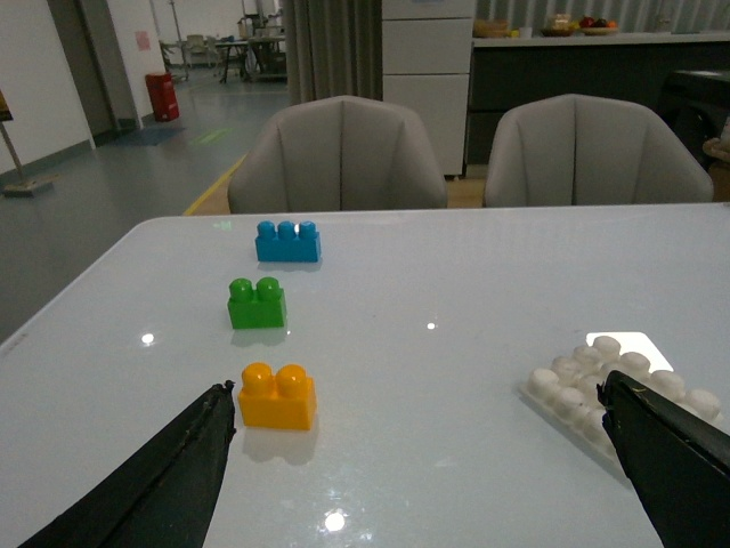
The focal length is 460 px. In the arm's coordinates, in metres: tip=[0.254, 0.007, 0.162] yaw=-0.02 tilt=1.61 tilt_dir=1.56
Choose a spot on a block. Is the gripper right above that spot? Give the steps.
Block: pixel (280, 400)
Going straight down, the gripper lands: below the image
Error right in the image ≈ -0.078 m
Error up in the image ≈ 0.222 m
Image right, in the arm's axes = (cos(yaw), sin(yaw)) = (cos(-0.02), sin(-0.02)) = (1.000, -0.020)
Image up, in the arm's axes = (-sin(yaw), cos(yaw)) = (0.020, 1.000)
Move = error right * image right + error up * image up = -0.078 * (1.000, -0.020) + 0.222 * (0.020, 1.000) = (-0.074, 0.224) m
New position = tip + move = (0.254, 0.007) + (-0.074, 0.224) = (0.180, 0.231) m
Distance to move = sqrt((-0.074)^2 + 0.224^2) = 0.236 m
Lined up (within 0.02 m)? 0.236 >= 0.02, so no
